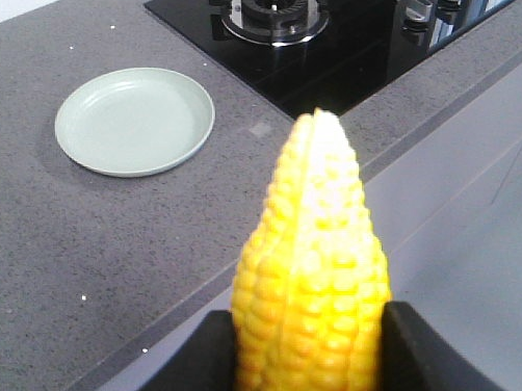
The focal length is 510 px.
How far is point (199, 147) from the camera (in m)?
0.638
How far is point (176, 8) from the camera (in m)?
0.859
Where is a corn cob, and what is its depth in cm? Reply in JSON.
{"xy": [311, 280], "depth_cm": 10.4}
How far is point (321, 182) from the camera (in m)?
0.113
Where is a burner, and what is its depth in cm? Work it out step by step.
Pixel: (273, 14)
Edge pixels: (223, 15), (327, 15)
Apparent size = 327 - 223 = 104 px
Physical size ~ 16.9 cm
Depth = focal length * physical size / apparent size = 510 * 16.9 / 104 = 82.9 cm
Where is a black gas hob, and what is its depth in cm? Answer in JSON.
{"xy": [311, 45], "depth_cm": 81.6}
